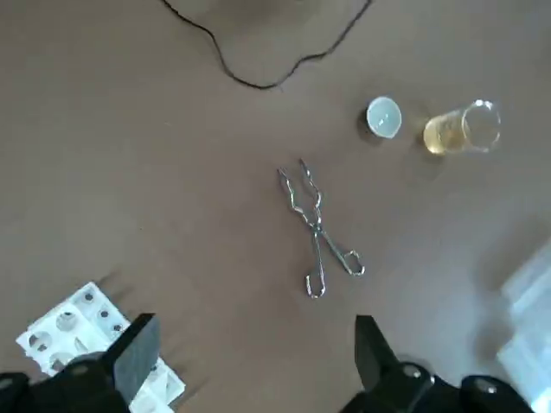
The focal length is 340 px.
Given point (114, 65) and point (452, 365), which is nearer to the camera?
point (114, 65)

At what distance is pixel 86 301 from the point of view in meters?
0.465

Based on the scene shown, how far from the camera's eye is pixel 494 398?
0.083 m

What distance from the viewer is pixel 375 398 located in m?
0.077

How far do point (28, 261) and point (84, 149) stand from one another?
0.570 feet

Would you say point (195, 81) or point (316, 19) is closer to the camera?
point (195, 81)

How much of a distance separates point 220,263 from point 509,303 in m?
0.601

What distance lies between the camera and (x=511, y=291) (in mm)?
683

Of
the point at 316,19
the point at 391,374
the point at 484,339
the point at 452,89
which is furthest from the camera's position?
the point at 484,339

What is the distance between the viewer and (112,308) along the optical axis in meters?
0.484

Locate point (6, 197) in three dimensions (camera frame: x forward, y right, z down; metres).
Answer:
(0.451, -0.364, -0.012)

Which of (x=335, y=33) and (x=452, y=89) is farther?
(x=452, y=89)

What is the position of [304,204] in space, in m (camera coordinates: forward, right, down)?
(0.560, 0.049, -0.003)

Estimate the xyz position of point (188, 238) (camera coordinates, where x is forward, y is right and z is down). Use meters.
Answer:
(0.514, -0.134, 0.050)

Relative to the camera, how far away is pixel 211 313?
0.528 meters

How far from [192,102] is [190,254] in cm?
23.1

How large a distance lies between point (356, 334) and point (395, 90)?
0.559 metres

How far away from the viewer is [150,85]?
491 mm

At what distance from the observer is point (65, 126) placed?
0.465 meters

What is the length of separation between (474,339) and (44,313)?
761 mm

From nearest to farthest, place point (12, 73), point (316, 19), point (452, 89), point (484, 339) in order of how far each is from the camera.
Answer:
1. point (12, 73)
2. point (316, 19)
3. point (452, 89)
4. point (484, 339)

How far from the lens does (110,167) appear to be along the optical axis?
0.482m

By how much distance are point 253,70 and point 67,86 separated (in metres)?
0.265
